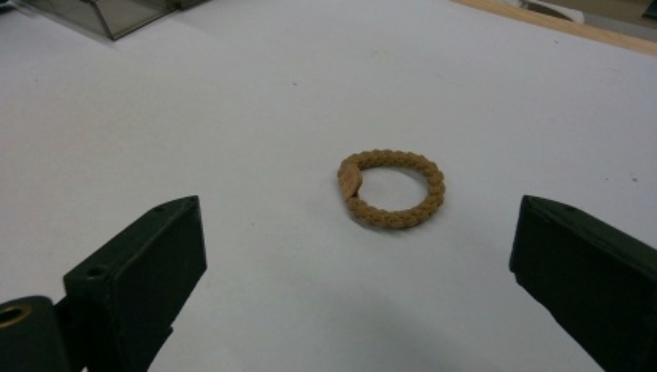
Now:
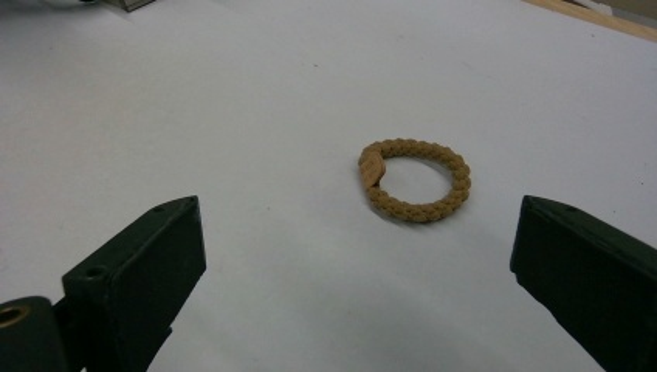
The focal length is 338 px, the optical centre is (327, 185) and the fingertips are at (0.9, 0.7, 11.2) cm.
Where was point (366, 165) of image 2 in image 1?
[344, 177]
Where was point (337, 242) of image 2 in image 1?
[319, 252]
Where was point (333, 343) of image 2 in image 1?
[319, 349]
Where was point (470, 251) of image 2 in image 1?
[447, 254]
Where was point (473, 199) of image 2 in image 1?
[448, 203]
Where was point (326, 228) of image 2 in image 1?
[308, 239]
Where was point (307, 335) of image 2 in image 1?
[294, 343]
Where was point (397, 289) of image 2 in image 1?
[379, 294]
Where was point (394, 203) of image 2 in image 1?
[372, 212]
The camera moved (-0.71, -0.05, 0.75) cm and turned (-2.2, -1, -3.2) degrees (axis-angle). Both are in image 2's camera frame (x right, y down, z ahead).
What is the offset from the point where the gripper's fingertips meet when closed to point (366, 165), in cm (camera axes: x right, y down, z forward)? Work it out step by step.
In image 1: (344, 177)
Lens distortion: small
With the camera's turn undone = (344, 177) rotated by (2.2, 1, 3.2) degrees = (351, 165)
Disparity in x = 351 - 366 = -15 px
Pixels from centre = 351 - 327 = 24 px
Depth = (focal length · move right - pixels from centre · move ahead) / disparity = (338 · (-0.71) - 24 · 0.75) / (-15) = (-239.98 - 18) / (-15) = -257.98 / (-15) = 17.2 cm
Right of the camera = (x - centre x) · depth / focal length = (366 - 327) · 17.2 / 338 = 2.0 cm
Down from the camera = (y - centre y) · depth / focal length = (165 - 185) · 17.2 / 338 = -1.0 cm
From the fingertips = (right, down, depth) - fingertips = (2.0, -1.0, 17.2) - (0.9, 0.7, 11.2) = (1.1, -1.7, 6.0) cm
Would the fingertips close on that exact spot? no
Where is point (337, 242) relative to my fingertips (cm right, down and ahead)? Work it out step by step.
In image 1: (319, 252)
Lens distortion: small
With the camera's turn undone = (319, 252) rotated by (2.2, 1, 3.2) degrees = (322, 238)
Disparity in x = 322 - 337 = -15 px
Pixels from centre = 322 - 327 = -5 px
Depth = (focal length · move right - pixels from centre · move ahead) / disparity = (338 · (-0.71) - (-5) · 0.75) / (-15) = (-239.98 - (-3.75)) / (-15) = -236.23 / (-15) = 15.7 cm
Right of the camera = (x - centre x) · depth / focal length = (337 - 327) · 15.7 / 338 = 0.5 cm
Down from the camera = (y - centre y) · depth / focal length = (242 - 185) · 15.7 / 338 = 2.6 cm
From the fingertips = (right, down, depth) - fingertips = (0.5, 2.6, 15.7) - (0.9, 0.7, 11.2) = (-0.4, 1.9, 4.5) cm
Would the fingertips close on that exact spot? no
